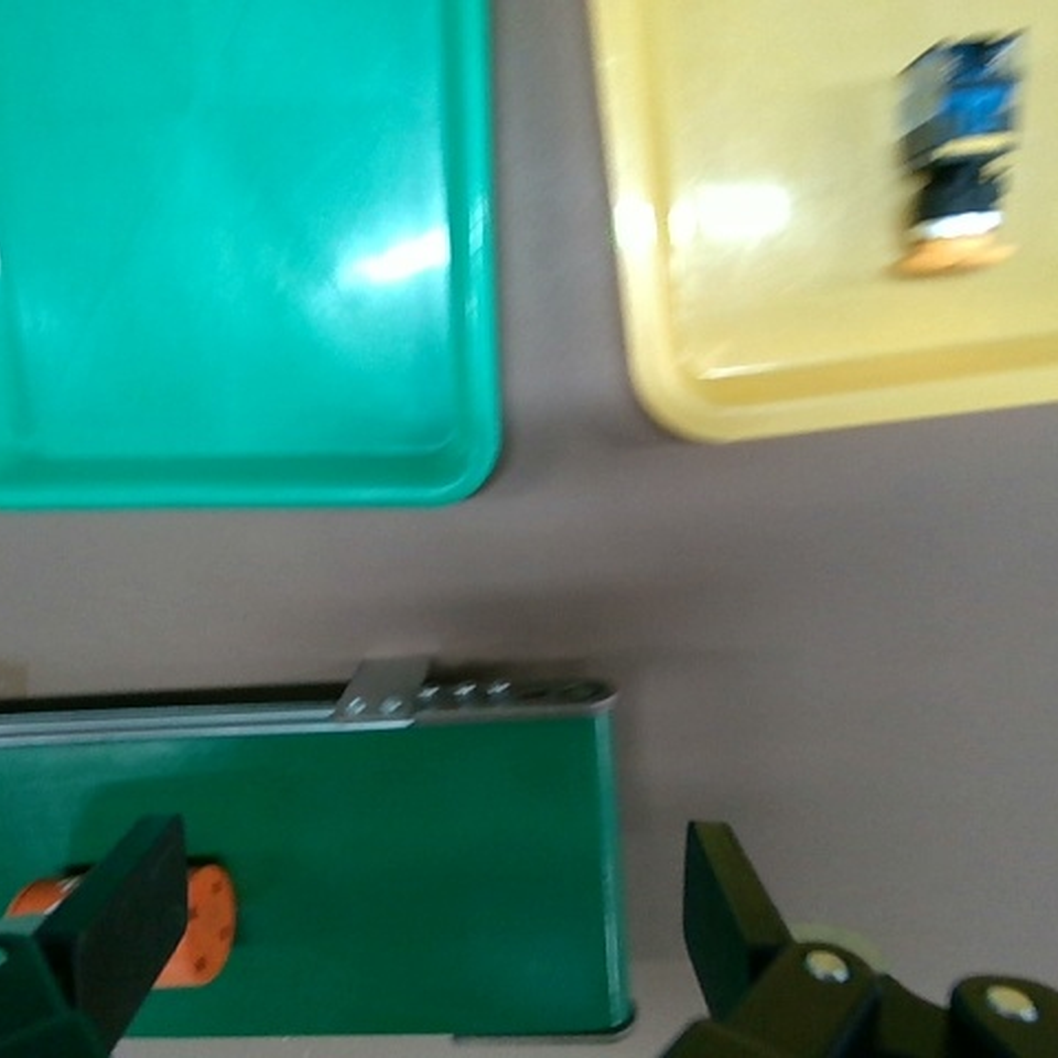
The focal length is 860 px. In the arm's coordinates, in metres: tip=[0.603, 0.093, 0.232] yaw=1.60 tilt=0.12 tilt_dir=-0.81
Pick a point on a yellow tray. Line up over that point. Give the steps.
Yellow tray: at (757, 329)
Where the gripper would land: (518, 560)
Error right in the picture ≈ 0.102 m
Error up in the picture ≈ 0.103 m
Picture right, in the arm's axes = (cos(yaw), sin(yaw)) = (cos(1.60), sin(1.60)) = (-0.029, 1.000)
Picture up, in the arm's axes = (-sin(yaw), cos(yaw)) = (-1.000, -0.029)
Move = error right × picture right + error up × picture up = 0.102 × (-0.029, 1.000) + 0.103 × (-1.000, -0.029) = (-0.106, 0.099) m
New position = tip + move = (0.603, 0.093) + (-0.106, 0.099) = (0.497, 0.192) m
Length of the move = √((-0.106)² + 0.099²) = 0.145 m
Lined up already (within 0.02 m)? 0.145 ≥ 0.02, so no
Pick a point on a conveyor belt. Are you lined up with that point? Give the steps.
Conveyor belt: at (408, 880)
Where the gripper would land: (518, 560)
Error right in the picture ≈ -0.044 m
Error up in the picture ≈ -0.125 m
Picture right, in the arm's axes = (cos(yaw), sin(yaw)) = (cos(1.60), sin(1.60)) = (-0.029, 1.000)
Picture up, in the arm's axes = (-sin(yaw), cos(yaw)) = (-1.000, -0.029)
Move = error right × picture right + error up × picture up = -0.044 × (-0.029, 1.000) + (-0.125) × (-1.000, -0.029) = (0.126, -0.040) m
New position = tip + move = (0.603, 0.093) + (0.126, -0.040) = (0.729, 0.053) m
Length of the move = √(0.126² + (-0.040)²) = 0.132 m
Lined up (within 0.02 m)? 0.132 ≥ 0.02, so no
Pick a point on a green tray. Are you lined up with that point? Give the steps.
Green tray: at (184, 243)
Where the gripper would land: (518, 560)
Error right in the picture ≈ -0.146 m
Error up in the picture ≈ 0.144 m
Picture right, in the arm's axes = (cos(yaw), sin(yaw)) = (cos(1.60), sin(1.60)) = (-0.029, 1.000)
Picture up, in the arm's axes = (-sin(yaw), cos(yaw)) = (-1.000, -0.029)
Move = error right × picture right + error up × picture up = -0.146 × (-0.029, 1.000) + 0.144 × (-1.000, -0.029) = (-0.140, -0.150) m
New position = tip + move = (0.603, 0.093) + (-0.140, -0.150) = (0.463, -0.057) m
Length of the move = √((-0.140)² + (-0.150)²) = 0.205 m
Lined up (within 0.02 m)? 0.205 ≥ 0.02, so no
